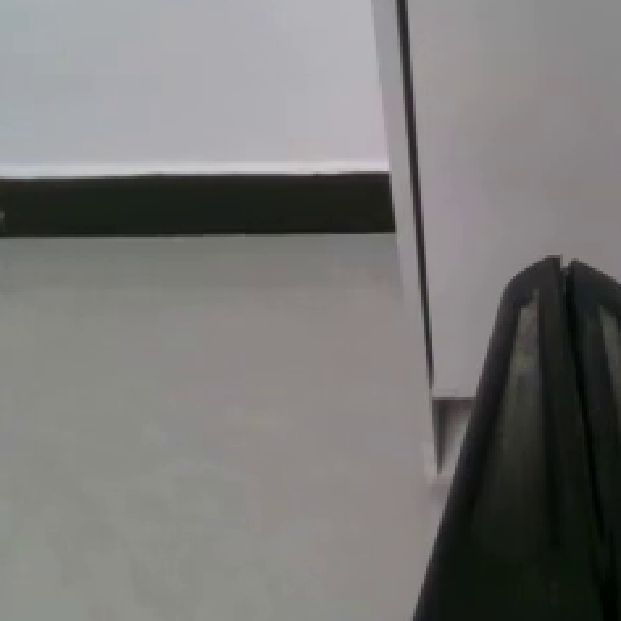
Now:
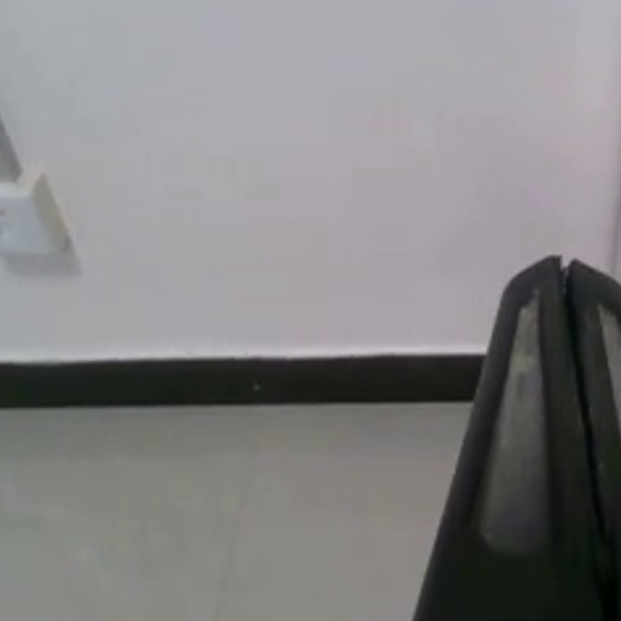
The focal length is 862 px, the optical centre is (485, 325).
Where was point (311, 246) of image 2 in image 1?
out of view
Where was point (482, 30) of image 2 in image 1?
out of view
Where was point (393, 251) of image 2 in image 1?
[110, 31]
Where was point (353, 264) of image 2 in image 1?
[63, 50]
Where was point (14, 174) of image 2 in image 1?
out of view
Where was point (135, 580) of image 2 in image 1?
out of view
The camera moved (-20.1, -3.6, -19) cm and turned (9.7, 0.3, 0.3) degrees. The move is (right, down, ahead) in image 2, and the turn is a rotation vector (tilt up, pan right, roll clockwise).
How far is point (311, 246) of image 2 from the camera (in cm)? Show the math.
Match in image 1: out of view, so can't triangulate
Depth by eye ≈ 87.5 cm
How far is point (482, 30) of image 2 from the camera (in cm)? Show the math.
Match in image 1: out of view, so can't triangulate
Depth by eye ≈ 73.8 cm
